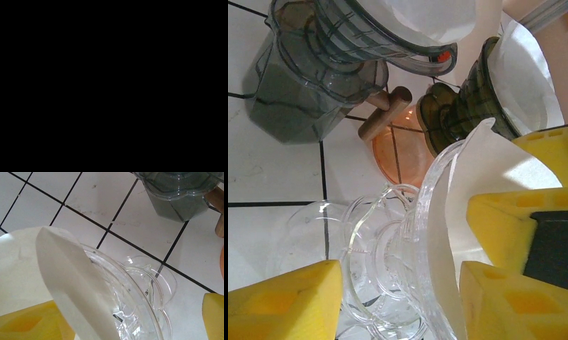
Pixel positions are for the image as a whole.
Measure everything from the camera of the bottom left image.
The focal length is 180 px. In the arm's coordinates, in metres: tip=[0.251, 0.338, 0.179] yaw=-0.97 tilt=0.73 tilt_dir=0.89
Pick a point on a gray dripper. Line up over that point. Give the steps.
Gray dripper: pixel (182, 192)
Going straight down, the gripper lands at: (169, 287)
Gap right in the picture ≈ 0.026 m
Gap up in the picture ≈ 0.089 m
Picture right, in the arm's axes = (cos(yaw), sin(yaw)) = (cos(-0.97), sin(-0.97)) = (0.565, -0.825)
Picture up, in the arm's axes = (-sin(yaw), cos(yaw)) = (0.825, 0.565)
Move = gap right × picture right + gap up × picture up = 0.026 × (0.565, -0.825) + 0.089 × (0.825, 0.565) = (0.088, 0.029) m
Goal = tip + move = (0.251, 0.338) + (0.088, 0.029) = (0.339, 0.367) m
Length of the move = √(0.088² + 0.029²) = 0.093 m
Already lined up (within 0.02 m)? 0.093 ≥ 0.02, so no
